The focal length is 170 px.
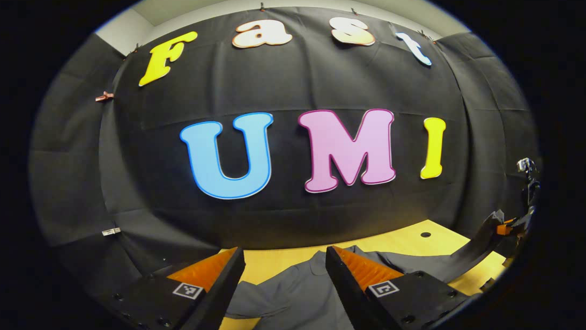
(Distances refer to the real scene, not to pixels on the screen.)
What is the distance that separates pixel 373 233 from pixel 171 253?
3.125 ft

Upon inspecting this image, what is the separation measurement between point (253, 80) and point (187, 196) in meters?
0.548

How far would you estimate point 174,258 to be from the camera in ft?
1.810

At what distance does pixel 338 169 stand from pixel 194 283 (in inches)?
22.00

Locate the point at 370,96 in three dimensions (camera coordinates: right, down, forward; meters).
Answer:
(0.289, -0.291, 0.547)

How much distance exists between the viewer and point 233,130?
1.765 ft

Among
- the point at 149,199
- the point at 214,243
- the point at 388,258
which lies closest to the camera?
the point at 388,258

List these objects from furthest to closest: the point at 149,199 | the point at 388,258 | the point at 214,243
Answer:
the point at 214,243, the point at 149,199, the point at 388,258

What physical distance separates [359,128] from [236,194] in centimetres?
50.4

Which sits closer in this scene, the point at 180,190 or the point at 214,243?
the point at 180,190

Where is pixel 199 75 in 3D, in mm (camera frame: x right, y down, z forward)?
(-346, -392, 501)

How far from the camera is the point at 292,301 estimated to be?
357 millimetres

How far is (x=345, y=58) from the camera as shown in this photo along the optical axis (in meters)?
0.530

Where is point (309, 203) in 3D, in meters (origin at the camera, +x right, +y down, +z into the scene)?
(0.061, 0.156, 0.604)

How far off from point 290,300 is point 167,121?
2.701ft

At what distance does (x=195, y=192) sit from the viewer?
559 millimetres

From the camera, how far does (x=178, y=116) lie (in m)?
0.510

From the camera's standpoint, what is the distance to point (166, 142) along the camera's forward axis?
1.692 feet

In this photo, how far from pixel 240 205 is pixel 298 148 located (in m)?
0.311

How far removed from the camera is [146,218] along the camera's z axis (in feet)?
1.711

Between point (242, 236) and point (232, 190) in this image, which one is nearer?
point (232, 190)

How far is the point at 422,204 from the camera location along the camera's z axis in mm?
632

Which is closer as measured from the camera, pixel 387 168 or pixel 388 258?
pixel 388 258
